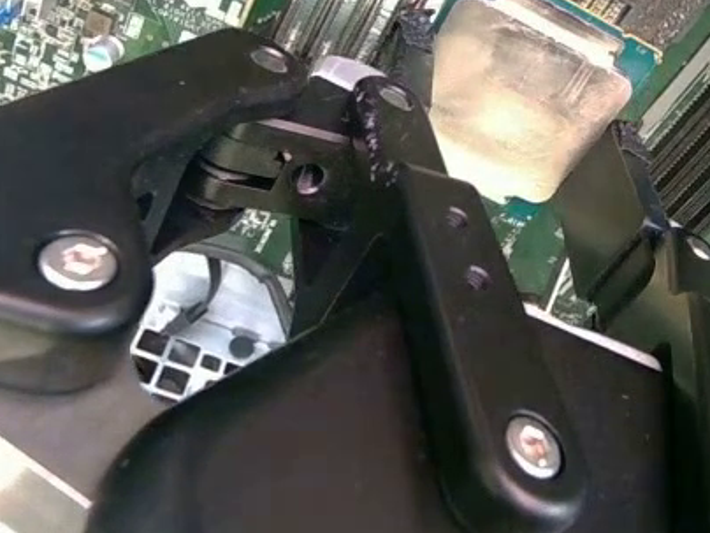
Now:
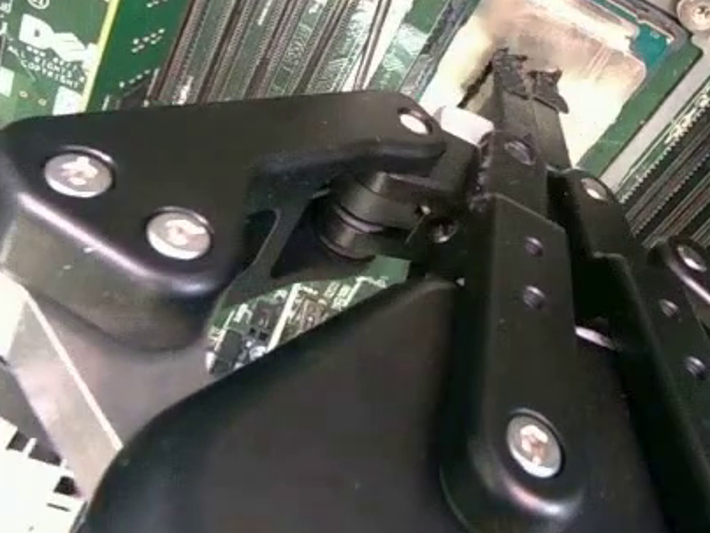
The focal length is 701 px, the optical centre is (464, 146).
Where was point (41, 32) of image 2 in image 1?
out of view
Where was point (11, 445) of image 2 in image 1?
hidden
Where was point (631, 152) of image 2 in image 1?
[674, 89]
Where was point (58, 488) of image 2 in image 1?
hidden
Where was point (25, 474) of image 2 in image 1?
hidden
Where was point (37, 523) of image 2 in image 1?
hidden
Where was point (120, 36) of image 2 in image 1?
out of view
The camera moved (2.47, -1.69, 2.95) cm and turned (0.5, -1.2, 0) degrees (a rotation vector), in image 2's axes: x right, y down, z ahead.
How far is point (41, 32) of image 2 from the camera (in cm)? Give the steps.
Match in image 1: out of view, so can't triangulate
Depth by eye ≈ 16.7 cm
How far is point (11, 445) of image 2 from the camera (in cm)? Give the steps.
Match in image 1: hidden, so can't triangulate
Depth by eye ≈ 23.9 cm
